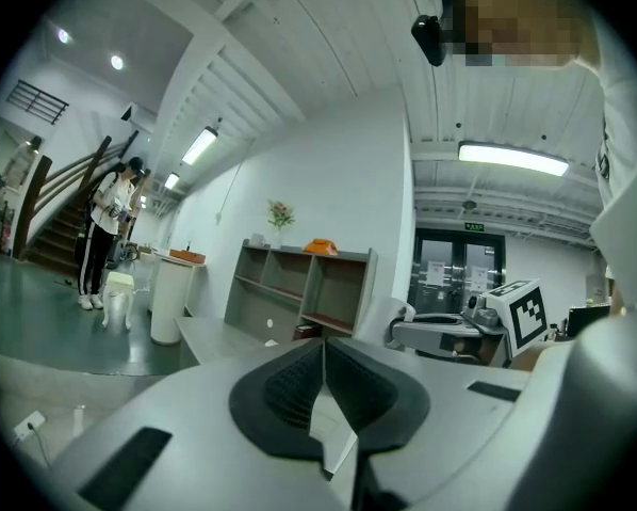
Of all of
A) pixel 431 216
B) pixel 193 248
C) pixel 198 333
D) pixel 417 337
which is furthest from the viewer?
pixel 431 216

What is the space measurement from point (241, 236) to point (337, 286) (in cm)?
108.2

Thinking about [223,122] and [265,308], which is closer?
[265,308]

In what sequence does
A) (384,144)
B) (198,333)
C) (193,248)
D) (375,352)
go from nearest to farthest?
(375,352)
(198,333)
(384,144)
(193,248)

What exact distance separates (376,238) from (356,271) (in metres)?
0.186

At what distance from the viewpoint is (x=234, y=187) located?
182.8cm

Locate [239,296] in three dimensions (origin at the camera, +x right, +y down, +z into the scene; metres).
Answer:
(-0.577, 0.293, 1.090)

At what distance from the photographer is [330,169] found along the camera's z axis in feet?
3.349

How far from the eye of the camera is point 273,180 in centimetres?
137.1

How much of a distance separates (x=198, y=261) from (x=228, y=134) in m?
2.031

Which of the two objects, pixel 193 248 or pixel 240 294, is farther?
pixel 193 248

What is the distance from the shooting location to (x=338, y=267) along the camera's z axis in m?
0.799

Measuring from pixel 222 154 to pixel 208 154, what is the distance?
1.091 ft

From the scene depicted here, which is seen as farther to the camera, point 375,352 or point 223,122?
point 223,122

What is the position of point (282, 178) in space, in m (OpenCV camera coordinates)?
(-0.310, -0.659, 1.292)

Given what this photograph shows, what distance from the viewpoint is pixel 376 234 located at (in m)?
0.742

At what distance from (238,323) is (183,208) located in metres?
4.165

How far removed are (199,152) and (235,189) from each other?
114.4cm

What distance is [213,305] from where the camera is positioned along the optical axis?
1.424 m

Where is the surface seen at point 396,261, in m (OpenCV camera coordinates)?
(0.344, 0.028, 0.660)

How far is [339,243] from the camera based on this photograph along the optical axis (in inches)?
33.12

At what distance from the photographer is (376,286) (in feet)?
2.237

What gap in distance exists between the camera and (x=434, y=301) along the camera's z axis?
2495mm
